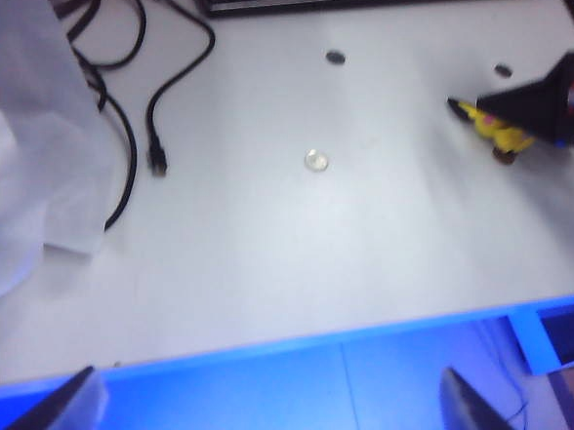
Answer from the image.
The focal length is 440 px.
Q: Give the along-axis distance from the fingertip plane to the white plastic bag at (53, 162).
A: 18.5 centimeters
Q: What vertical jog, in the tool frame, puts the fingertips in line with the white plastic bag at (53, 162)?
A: 3.5 centimeters down
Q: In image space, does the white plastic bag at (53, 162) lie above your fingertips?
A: Yes
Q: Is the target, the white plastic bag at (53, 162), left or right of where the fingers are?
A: Left
